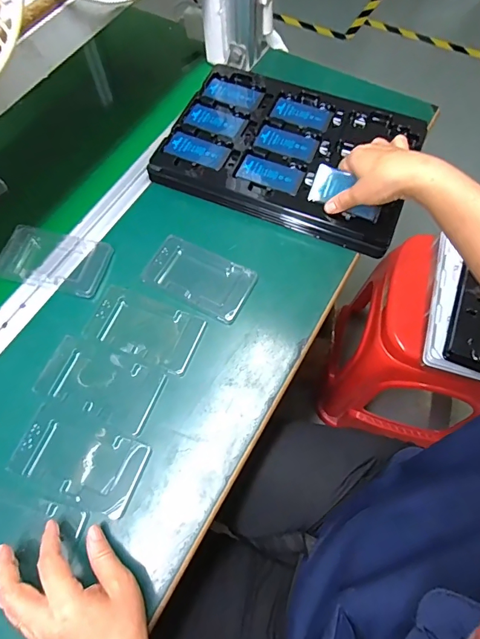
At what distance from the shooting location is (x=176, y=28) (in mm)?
707

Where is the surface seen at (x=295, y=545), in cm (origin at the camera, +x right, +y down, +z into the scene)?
(6.7, 27.1, 48.3)

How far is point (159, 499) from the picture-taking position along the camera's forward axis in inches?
15.83

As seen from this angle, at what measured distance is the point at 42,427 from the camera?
42.0 centimetres

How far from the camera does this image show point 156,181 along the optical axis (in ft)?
1.821

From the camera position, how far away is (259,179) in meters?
0.533

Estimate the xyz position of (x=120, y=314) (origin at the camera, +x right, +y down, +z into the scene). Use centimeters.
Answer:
(-14.0, -0.5, 47.0)

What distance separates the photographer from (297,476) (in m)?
0.514

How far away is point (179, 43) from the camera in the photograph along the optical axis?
28.25 inches

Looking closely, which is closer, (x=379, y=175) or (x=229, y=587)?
(x=379, y=175)

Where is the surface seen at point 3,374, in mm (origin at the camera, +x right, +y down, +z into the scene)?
(-264, 62, 449)

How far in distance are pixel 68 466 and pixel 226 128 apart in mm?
477

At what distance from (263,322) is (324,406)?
2.409 feet

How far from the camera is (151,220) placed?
52.8 centimetres

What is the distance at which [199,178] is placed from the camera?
1.782 ft

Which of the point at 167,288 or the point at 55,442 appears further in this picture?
the point at 167,288

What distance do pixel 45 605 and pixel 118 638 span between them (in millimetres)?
63

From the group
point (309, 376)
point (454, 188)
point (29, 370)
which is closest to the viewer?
point (454, 188)

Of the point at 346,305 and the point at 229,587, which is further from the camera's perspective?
the point at 346,305

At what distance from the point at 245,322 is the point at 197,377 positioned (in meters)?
0.085

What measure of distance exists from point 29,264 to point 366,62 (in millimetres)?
1990

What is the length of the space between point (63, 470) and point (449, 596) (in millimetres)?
361

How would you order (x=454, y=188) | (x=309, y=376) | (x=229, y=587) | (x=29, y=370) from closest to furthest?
(x=454, y=188) → (x=29, y=370) → (x=229, y=587) → (x=309, y=376)
